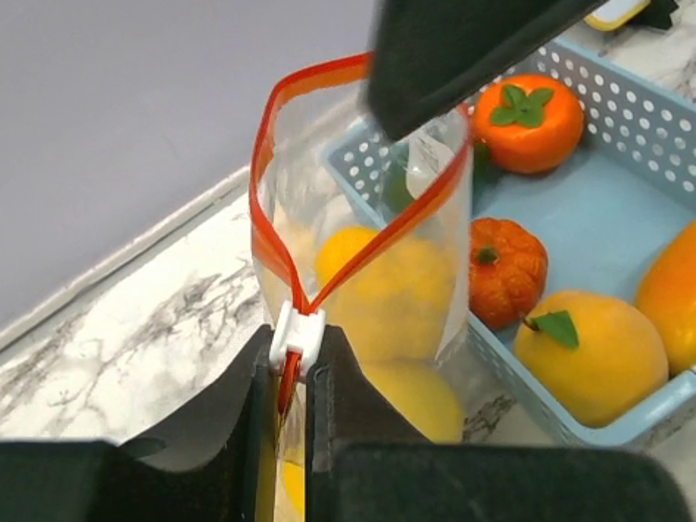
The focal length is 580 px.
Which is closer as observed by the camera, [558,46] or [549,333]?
[549,333]

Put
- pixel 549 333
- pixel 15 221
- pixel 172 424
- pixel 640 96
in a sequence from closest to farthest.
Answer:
pixel 172 424 → pixel 549 333 → pixel 640 96 → pixel 15 221

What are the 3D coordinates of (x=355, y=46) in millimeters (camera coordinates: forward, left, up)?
(602, -7, 223)

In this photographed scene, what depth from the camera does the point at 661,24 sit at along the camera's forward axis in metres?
0.540

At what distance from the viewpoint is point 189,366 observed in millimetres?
472

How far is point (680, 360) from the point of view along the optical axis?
1.081ft

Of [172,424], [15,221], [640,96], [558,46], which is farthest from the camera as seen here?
[15,221]

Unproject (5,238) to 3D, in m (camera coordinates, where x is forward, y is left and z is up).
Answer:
(0.511, 0.313, 0.020)

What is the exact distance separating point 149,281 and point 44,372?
123 mm

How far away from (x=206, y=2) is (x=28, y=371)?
36.9 centimetres

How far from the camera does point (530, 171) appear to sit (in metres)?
0.468

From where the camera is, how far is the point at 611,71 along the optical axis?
42.3cm

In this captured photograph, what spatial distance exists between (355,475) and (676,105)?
0.433 metres

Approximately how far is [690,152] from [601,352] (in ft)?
0.602

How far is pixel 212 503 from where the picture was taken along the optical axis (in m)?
0.044

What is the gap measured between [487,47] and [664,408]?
23.8cm

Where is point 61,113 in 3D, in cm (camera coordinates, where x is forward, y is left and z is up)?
(47.6, 24.2, 12.4)

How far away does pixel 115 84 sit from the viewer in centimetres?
48.8

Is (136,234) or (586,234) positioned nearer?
(586,234)

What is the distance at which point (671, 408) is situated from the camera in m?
0.279

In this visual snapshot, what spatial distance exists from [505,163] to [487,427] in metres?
0.210

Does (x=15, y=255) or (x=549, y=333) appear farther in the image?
(x=15, y=255)

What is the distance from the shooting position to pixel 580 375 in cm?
30.4
